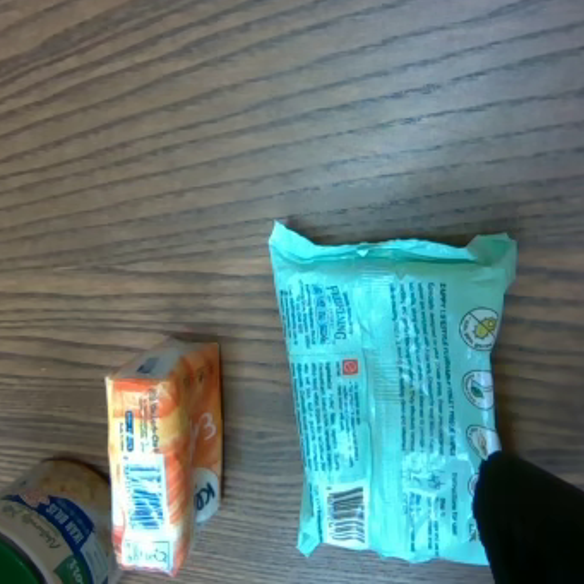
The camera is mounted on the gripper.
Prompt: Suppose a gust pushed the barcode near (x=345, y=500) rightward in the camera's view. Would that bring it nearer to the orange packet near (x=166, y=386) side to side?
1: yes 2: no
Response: 2

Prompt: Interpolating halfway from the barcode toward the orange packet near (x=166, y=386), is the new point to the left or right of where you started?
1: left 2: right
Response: 1

